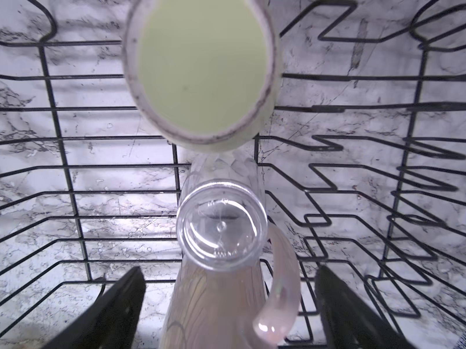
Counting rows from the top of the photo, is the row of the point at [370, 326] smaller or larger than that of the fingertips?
larger
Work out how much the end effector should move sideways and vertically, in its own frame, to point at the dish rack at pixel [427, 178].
22.7 centimeters to the right and 2.1 centimeters down
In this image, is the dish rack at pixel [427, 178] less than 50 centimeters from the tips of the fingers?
yes
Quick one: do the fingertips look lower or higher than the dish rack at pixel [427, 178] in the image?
lower
